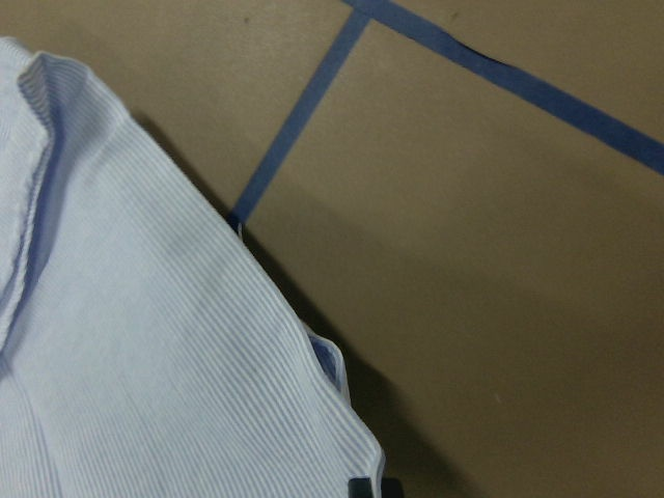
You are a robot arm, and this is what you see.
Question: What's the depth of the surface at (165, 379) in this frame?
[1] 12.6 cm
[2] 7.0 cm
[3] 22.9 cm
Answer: [3] 22.9 cm

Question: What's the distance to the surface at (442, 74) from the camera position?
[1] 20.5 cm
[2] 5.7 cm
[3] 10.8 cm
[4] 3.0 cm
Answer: [1] 20.5 cm

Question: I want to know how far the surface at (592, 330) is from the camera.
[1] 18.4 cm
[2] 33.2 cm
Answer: [1] 18.4 cm

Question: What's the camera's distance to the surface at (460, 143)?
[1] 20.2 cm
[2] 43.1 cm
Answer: [1] 20.2 cm

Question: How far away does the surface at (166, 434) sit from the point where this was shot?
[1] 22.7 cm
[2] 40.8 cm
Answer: [1] 22.7 cm

